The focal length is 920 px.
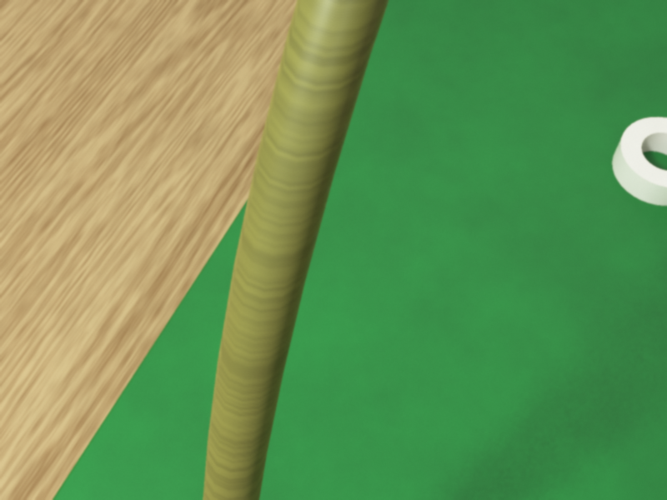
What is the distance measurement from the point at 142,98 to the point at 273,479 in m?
1.134

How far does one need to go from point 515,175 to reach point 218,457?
429 millimetres

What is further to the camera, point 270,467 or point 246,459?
point 270,467

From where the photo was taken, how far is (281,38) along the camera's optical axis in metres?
1.606

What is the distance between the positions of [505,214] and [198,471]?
0.247 meters

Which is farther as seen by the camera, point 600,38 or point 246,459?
point 600,38

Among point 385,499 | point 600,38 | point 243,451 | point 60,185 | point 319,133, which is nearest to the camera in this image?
point 319,133

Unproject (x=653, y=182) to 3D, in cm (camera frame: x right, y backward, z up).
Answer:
(20.0, -57.8, 4.3)

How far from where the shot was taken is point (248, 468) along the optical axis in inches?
8.32

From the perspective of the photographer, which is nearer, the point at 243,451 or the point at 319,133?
the point at 319,133

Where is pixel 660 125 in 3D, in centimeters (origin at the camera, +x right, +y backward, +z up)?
(21.4, -60.4, 8.1)

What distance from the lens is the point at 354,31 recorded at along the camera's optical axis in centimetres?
14.6

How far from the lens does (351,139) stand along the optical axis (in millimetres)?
613

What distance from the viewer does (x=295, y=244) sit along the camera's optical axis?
16.8cm

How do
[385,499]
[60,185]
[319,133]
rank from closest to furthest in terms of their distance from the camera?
[319,133] < [385,499] < [60,185]

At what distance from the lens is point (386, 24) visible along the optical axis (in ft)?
2.209

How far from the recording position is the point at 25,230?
1.371 m

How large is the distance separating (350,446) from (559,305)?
6.06 inches

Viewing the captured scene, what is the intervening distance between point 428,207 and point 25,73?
114.6 centimetres

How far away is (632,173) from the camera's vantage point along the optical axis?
0.585 m

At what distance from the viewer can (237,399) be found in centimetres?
19.4

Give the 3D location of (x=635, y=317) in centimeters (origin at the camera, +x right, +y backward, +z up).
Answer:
(17.9, -54.7, -4.0)

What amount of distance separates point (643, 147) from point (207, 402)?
329 mm
